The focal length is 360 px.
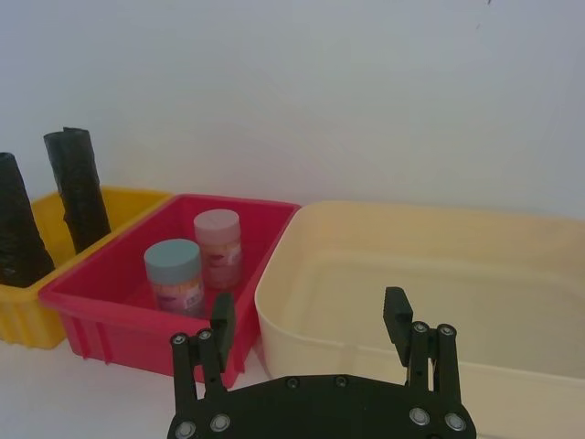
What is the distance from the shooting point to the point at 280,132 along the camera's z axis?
50.5cm

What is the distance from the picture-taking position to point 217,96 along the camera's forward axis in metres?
0.505

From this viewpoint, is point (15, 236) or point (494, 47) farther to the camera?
point (494, 47)

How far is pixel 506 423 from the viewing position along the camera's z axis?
0.240 metres

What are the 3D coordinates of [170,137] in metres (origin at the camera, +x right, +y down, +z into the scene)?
(-0.187, -0.124, 0.549)

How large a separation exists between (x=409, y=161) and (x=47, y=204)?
0.496 metres

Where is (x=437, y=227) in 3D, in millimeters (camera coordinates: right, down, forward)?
(179, 10, 446)

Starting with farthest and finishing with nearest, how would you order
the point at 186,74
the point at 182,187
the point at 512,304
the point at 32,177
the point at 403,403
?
the point at 32,177, the point at 182,187, the point at 186,74, the point at 512,304, the point at 403,403

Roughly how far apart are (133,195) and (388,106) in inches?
14.47

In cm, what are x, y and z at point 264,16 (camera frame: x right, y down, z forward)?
(-3.5, -25.3, 44.9)

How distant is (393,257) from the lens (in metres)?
0.467

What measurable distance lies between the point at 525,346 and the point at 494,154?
0.773ft

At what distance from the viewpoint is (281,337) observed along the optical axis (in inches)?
9.95

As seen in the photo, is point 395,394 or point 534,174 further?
point 534,174

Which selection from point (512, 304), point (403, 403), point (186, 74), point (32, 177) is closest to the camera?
point (403, 403)

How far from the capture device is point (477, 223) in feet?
1.424

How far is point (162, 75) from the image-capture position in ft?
1.679

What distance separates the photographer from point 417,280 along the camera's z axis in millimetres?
431

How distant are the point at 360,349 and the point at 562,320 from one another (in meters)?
0.272

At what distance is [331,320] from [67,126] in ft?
1.732

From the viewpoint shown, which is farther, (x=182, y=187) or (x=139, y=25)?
(x=182, y=187)

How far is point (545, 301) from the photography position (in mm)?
393

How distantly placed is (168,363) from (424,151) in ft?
1.267
